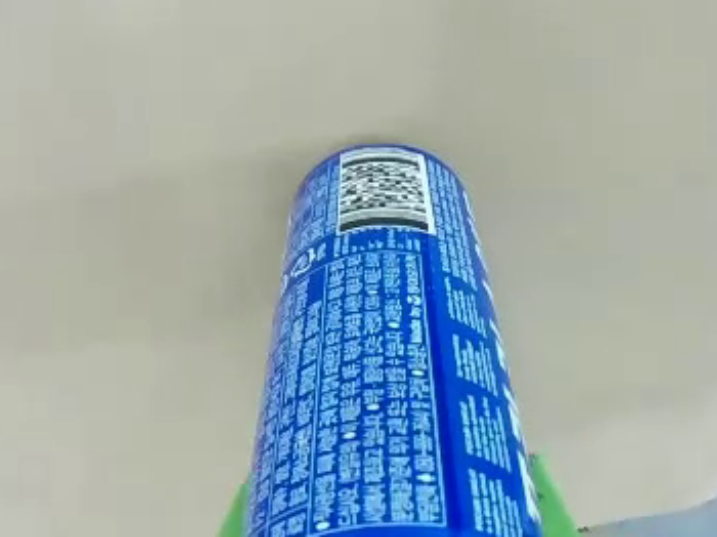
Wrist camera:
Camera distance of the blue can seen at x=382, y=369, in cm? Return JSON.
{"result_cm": 14.5}

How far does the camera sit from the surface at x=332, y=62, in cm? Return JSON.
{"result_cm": 20.0}

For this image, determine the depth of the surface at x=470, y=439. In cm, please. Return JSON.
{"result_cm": 13.4}

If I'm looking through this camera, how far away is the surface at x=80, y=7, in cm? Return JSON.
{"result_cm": 18.7}

